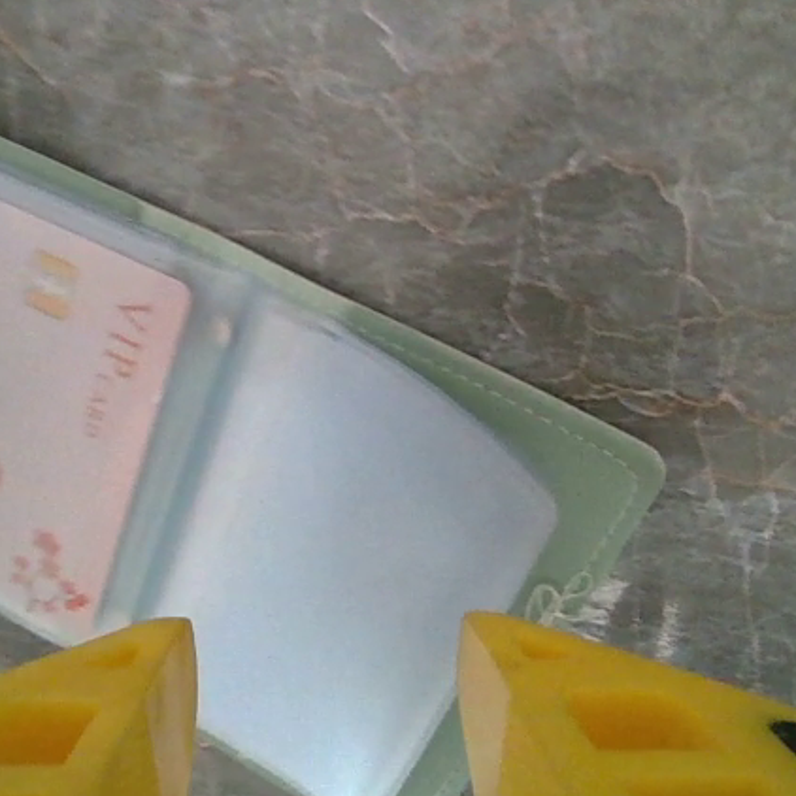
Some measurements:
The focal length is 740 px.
Rotate the picture 90 degrees clockwise: which edge, top or bottom, is the card holder at (566, 461) now closer to?
Bottom.
Bucketing x into two bins where bin 0 is the right half, which does the part of the card holder at (566, 461) fall in, column 1 or column 0?
Column 0.
Which side of the image has the pale pink credit card at (33, 423) in it, right or left?
Left.
